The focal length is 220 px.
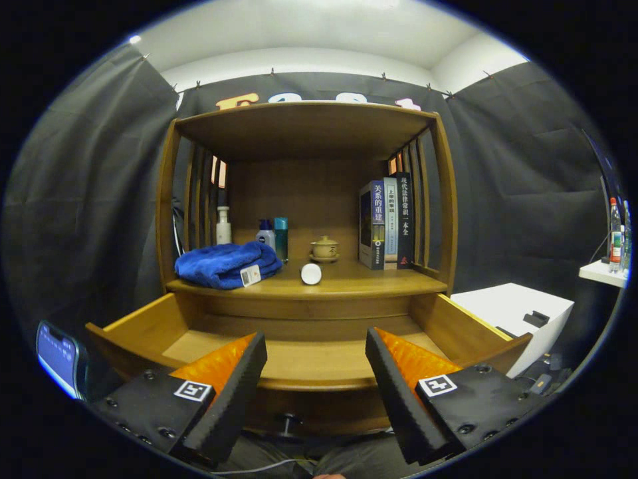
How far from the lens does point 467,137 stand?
1221 millimetres

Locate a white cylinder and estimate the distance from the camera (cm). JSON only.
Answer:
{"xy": [311, 273], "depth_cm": 40.2}

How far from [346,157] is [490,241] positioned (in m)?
1.22

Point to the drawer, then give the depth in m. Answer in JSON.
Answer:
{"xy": [310, 362], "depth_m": 0.315}

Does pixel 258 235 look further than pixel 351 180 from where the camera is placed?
No

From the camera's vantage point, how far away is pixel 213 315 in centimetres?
48.5

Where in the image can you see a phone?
(58, 358)

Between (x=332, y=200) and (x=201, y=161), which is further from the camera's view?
(x=332, y=200)

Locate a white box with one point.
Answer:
(515, 315)

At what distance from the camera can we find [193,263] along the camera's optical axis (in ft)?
1.20

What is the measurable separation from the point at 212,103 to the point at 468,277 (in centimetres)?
226.4

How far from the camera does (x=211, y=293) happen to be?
0.35 meters

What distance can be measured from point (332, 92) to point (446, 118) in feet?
3.06

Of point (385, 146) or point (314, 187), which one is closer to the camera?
point (385, 146)

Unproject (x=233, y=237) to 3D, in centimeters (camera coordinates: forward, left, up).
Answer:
(72.7, 30.1, 1.1)

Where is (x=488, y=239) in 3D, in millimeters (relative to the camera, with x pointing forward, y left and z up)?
(1161, -1160, 13)

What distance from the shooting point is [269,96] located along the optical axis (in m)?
1.16

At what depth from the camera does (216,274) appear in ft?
1.07

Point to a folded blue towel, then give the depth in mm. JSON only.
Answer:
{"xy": [226, 263], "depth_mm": 346}

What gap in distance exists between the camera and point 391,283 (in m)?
0.40

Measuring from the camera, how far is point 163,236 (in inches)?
14.19

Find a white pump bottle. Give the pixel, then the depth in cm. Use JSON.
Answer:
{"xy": [223, 226], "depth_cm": 60.3}

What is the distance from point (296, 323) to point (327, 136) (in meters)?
0.55
